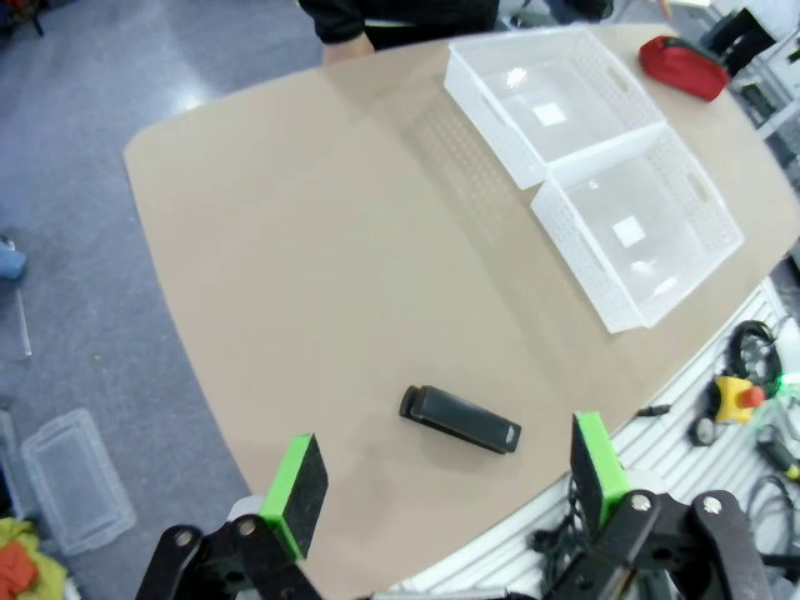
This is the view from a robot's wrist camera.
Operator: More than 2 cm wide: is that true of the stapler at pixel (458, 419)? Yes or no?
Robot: Yes
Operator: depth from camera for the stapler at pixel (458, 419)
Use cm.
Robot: 41.1 cm
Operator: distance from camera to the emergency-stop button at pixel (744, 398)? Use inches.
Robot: 24.2 in
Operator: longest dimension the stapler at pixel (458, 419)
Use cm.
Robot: 12.0 cm
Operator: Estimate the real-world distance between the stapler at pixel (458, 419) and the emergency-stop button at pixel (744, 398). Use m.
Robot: 0.577 m
